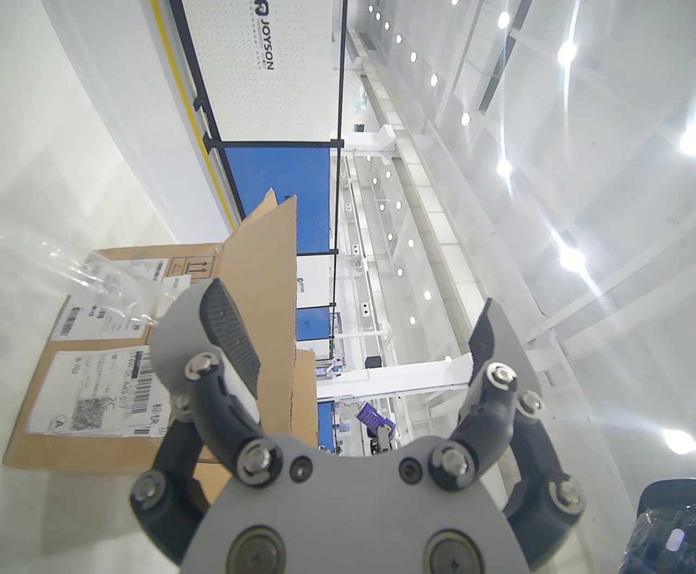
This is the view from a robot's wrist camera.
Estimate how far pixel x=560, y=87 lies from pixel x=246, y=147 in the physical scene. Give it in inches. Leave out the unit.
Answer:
167.6
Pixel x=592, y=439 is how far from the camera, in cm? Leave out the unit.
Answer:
335.6
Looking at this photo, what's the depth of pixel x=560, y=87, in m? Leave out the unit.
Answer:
3.330
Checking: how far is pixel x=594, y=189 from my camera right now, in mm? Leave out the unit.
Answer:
3181
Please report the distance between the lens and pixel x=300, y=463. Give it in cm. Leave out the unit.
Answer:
6.1
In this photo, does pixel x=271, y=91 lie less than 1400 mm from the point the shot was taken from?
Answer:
No
